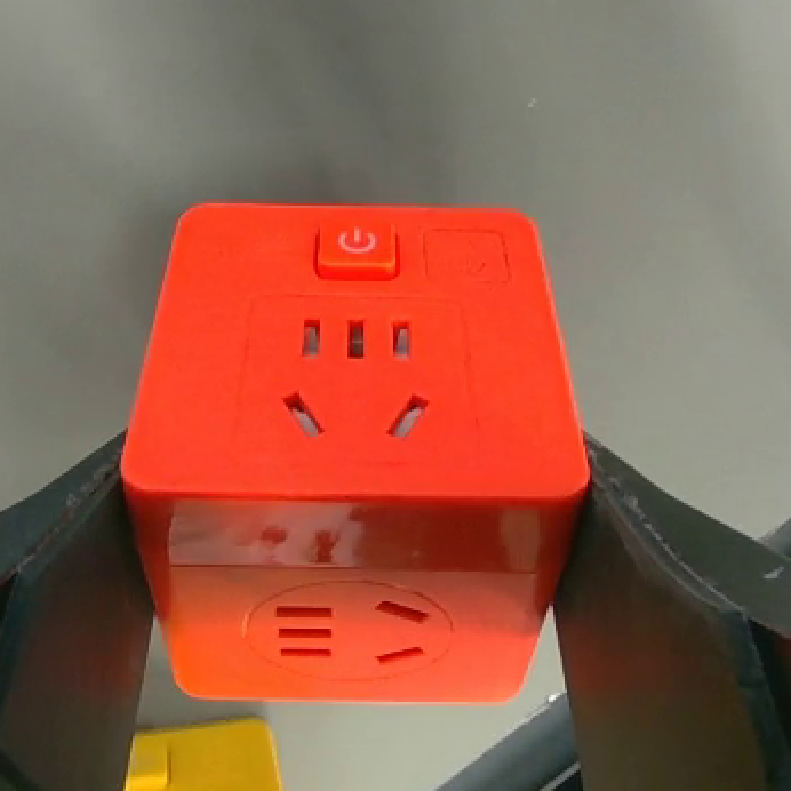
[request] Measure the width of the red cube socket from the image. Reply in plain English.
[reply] 5.8 cm wide.
